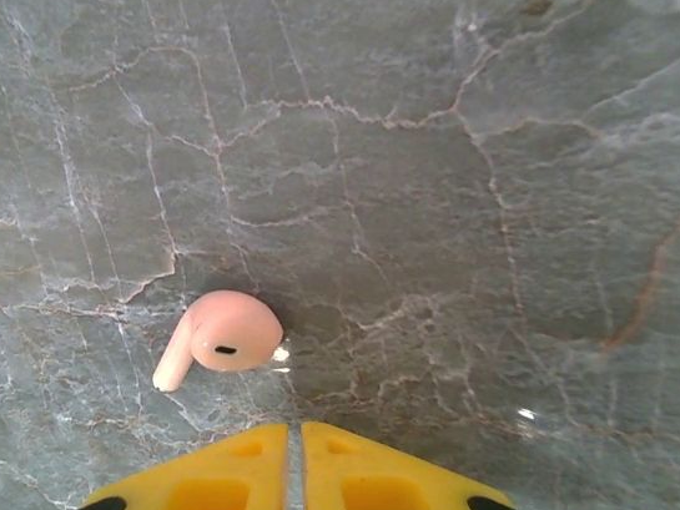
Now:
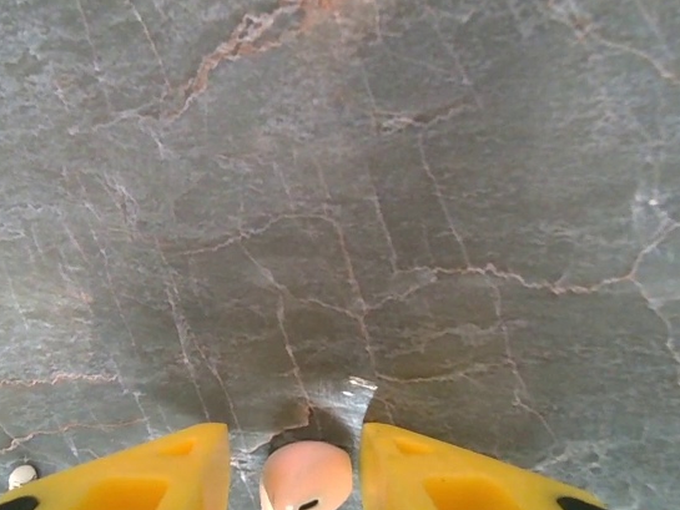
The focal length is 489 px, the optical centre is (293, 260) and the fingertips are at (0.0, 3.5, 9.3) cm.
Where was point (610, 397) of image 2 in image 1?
[440, 244]
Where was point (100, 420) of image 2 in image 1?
[2, 267]
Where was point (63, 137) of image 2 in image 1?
out of view
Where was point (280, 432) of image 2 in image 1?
[150, 280]
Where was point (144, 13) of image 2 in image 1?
out of view
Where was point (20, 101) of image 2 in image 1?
out of view
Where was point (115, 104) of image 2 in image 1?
out of view
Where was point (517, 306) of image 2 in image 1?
[353, 142]
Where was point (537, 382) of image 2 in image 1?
[373, 227]
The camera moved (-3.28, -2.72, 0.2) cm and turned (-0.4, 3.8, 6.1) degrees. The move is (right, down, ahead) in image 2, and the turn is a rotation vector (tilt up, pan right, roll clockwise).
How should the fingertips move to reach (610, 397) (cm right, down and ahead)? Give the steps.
Match in image 1: (440, 244)
Lens distortion: small
Without the rotation = (440, 244) rotated by (0.4, -3.8, -6.1) degrees = (403, 227)
Shift in x = 403 - 610 = -207 px
Pixels from centre = 403 - 293 = 110 px
Depth = (focal length * move right - pixels from centre * move ahead) / shift = (489 * (-3.28) - 110 * 0.2) / (-207) = (-1603.92 - 22) / (-207) = -1625.92 / (-207) = 7.9 cm
Right of the camera = (x - centre x) * depth / focal length = (610 - 293) * 7.9 / 489 = 5.1 cm
Down from the camera = (y - centre y) * depth / focal length = (397 - 260) * 7.9 / 489 = 2.2 cm
From the fingertips = (right, down, depth) - fingertips = (5.1, 2.2, 7.9) - (0.0, 3.5, 9.3) = (5.1, -1.3, -1.4) cm
Would the fingertips close on that exact spot? no
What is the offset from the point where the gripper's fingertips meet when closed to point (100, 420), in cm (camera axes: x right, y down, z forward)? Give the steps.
Match in image 1: (2, 267)
Lens distortion: small
Without the rotation = (2, 267) rotated by (0.4, -3.8, -6.1) degrees = (-41, 298)
Shift in x = -41 - 100 = -141 px
Pixels from centre = -41 - 293 = -334 px
Depth = (focal length * move right - pixels from centre * move ahead) / shift = (489 * (-3.28) - (-334) * 0.2) / (-141) = (-1603.92 - (-66.8)) / (-141) = -1537.12 / (-141) = 10.9 cm
Right of the camera = (x - centre x) * depth / focal length = (100 - 293) * 10.9 / 489 = -4.3 cm
Down from the camera = (y - centre y) * depth / focal length = (420 - 260) * 10.9 / 489 = 3.6 cm
From the fingertips = (right, down, depth) - fingertips = (-4.3, 3.6, 10.9) - (0.0, 3.5, 9.3) = (-4.3, 0.1, 1.6) cm
Would the fingertips close on that exact spot? maybe
